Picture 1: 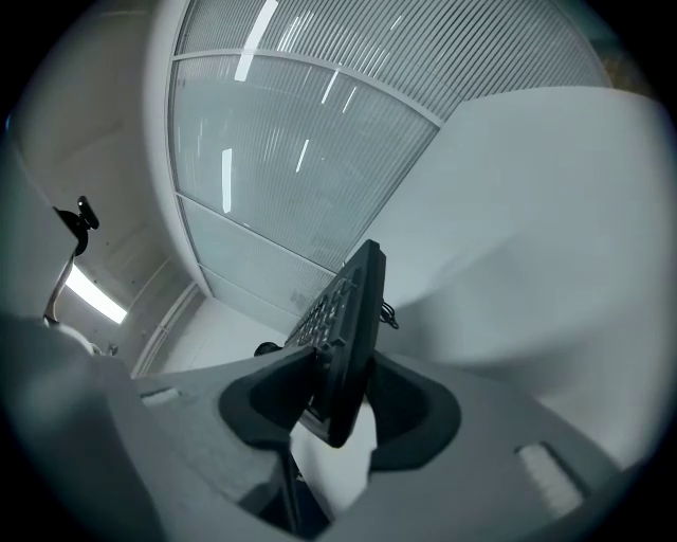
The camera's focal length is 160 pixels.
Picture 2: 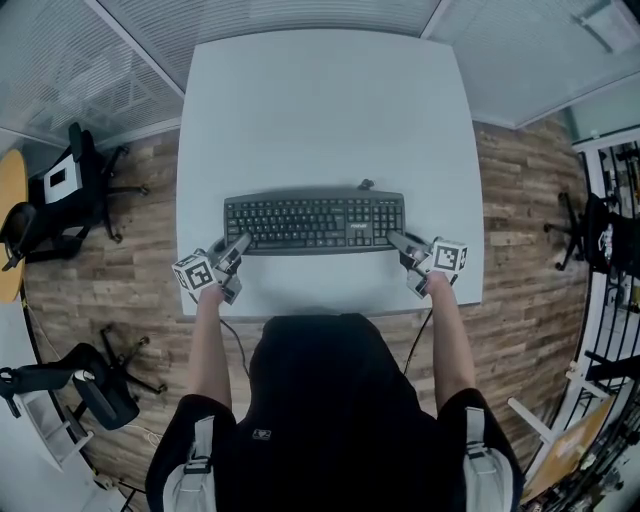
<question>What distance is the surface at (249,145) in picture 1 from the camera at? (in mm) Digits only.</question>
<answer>678</answer>
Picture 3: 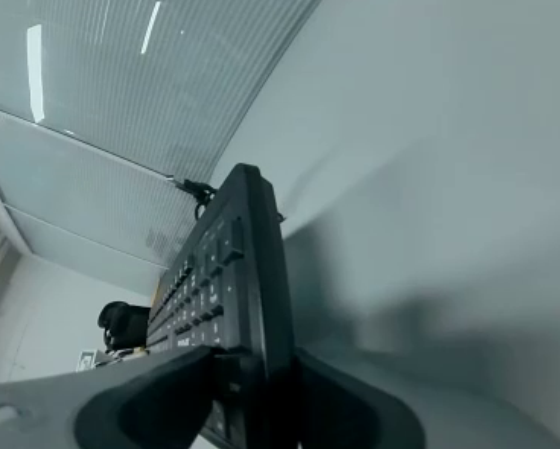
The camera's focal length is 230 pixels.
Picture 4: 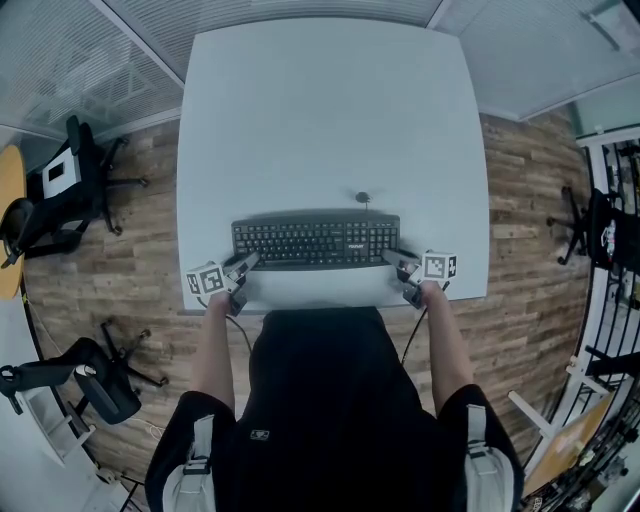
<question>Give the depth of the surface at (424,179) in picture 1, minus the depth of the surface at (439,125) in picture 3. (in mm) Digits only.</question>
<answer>307</answer>
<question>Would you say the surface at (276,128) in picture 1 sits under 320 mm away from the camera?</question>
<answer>No</answer>
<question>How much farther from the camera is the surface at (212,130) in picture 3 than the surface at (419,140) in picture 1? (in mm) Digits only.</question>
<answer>372</answer>
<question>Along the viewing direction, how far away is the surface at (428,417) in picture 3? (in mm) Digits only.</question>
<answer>74</answer>
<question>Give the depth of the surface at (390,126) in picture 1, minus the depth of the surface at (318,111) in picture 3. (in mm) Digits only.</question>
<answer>236</answer>
